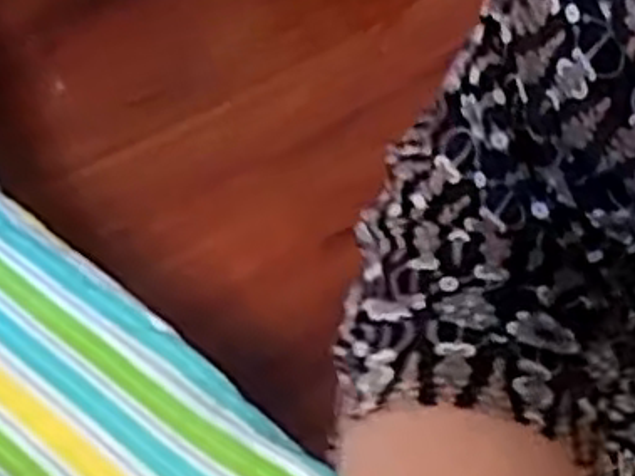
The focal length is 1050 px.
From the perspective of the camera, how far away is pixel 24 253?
2.225 ft

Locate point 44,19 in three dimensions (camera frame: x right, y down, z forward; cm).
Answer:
(-32.5, -26.3, 127.9)

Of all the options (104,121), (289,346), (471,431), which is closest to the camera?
(471,431)

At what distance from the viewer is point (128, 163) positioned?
1.192 metres

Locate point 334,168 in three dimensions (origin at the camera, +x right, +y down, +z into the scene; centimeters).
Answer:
(1.8, -7.4, 111.7)

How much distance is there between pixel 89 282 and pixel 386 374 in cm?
40.6

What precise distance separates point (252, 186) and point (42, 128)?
0.247 metres

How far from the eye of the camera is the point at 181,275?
1113 millimetres

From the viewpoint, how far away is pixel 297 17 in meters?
1.210

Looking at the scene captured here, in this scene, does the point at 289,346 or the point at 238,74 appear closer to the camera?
the point at 289,346

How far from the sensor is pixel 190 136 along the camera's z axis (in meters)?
1.203

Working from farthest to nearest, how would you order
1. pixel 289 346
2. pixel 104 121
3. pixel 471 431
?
pixel 104 121
pixel 289 346
pixel 471 431

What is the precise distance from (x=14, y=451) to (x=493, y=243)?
39.9 centimetres

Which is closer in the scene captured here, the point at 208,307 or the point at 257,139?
the point at 208,307

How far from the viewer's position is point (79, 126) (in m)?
1.189

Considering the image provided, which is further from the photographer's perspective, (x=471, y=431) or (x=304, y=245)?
(x=304, y=245)

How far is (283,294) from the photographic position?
1076 millimetres

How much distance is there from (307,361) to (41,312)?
1.352ft

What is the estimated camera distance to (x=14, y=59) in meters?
1.309

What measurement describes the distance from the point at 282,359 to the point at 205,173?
0.255 metres

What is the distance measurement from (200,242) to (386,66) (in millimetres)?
305

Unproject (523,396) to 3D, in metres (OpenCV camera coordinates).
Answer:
(0.054, 0.041, 0.274)

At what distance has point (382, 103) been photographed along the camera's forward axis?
1160 mm
